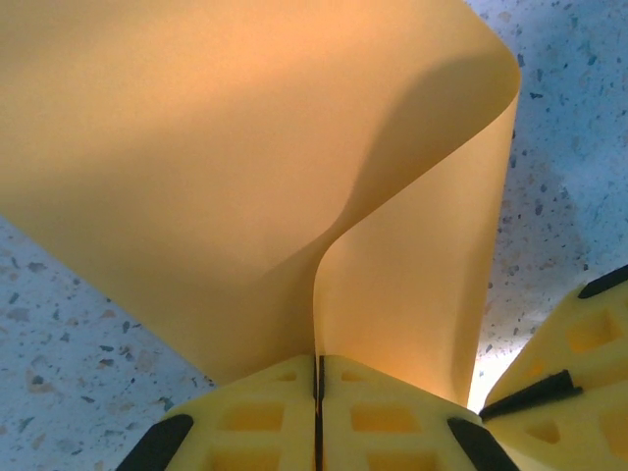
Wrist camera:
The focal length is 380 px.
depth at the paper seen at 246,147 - 8.0 centimetres.
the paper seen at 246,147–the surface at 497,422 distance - 7.6 centimetres.
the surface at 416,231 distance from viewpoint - 9.3 centimetres.
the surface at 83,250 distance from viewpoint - 7.4 centimetres.
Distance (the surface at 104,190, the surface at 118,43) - 2.7 centimetres.
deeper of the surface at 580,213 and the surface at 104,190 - The surface at 580,213.
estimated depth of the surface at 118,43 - 7.0 centimetres.
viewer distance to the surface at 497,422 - 7.6 centimetres.
